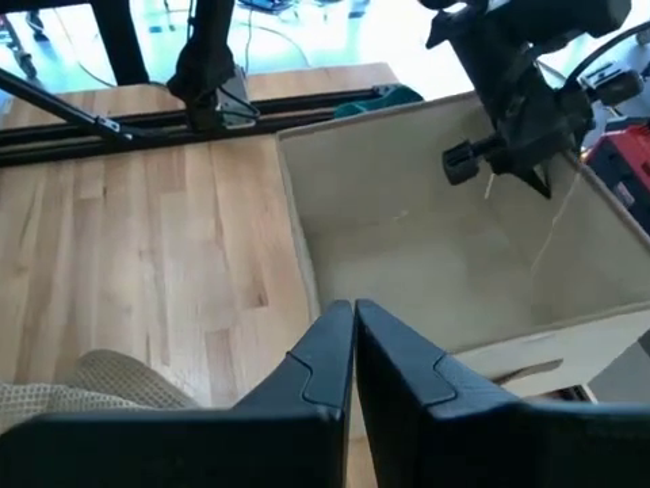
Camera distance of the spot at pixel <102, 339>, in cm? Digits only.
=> 53.6
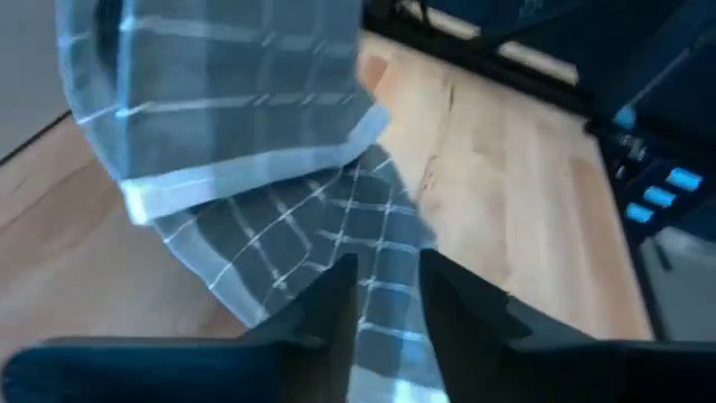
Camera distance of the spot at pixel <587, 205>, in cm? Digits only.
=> 36.5
